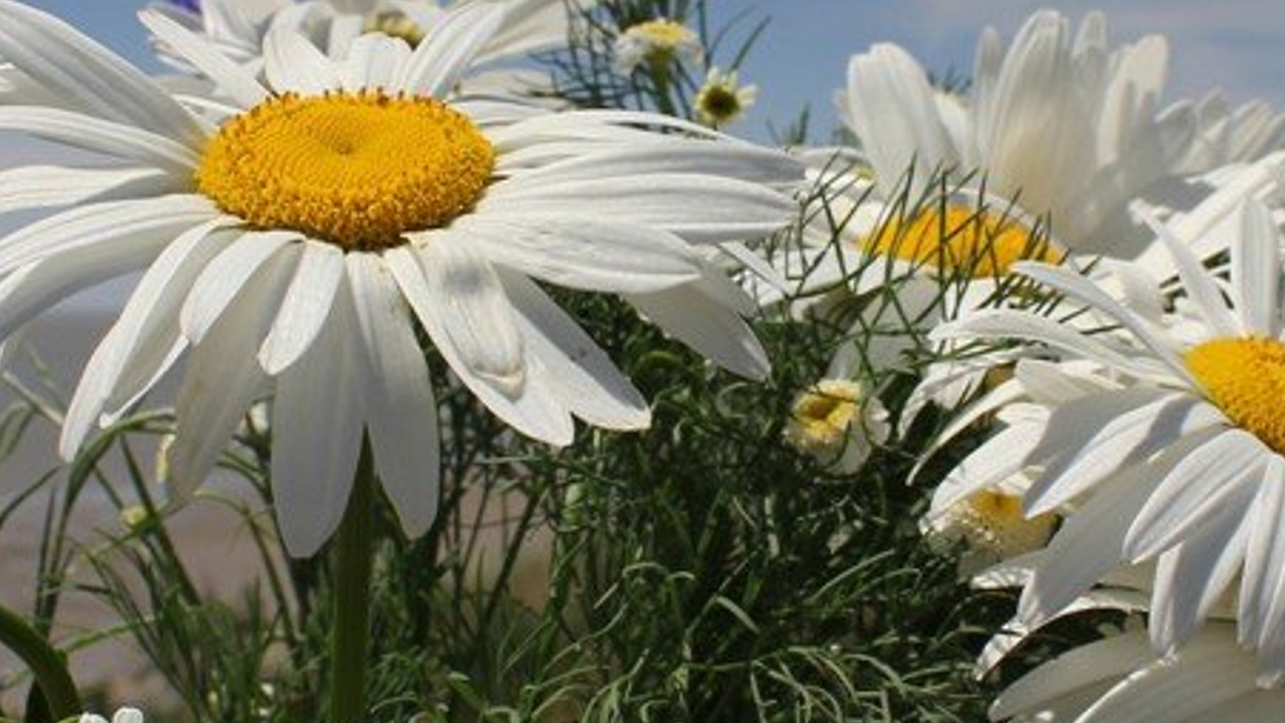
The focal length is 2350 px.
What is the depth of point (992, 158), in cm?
30.8
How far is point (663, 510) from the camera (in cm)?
27.7
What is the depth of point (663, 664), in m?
0.27
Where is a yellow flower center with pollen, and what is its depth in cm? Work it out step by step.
Position in the image: (346, 167)
Endpoints: (201, 167), (489, 164)
Apparent span = sqrt((489 - 201)^2 + (167 - 164)^2) = 288 px
True span: about 3.0 cm
Distance = focal length * true span / apparent span = 2350 * 3.0 / 288 = 24.5 cm
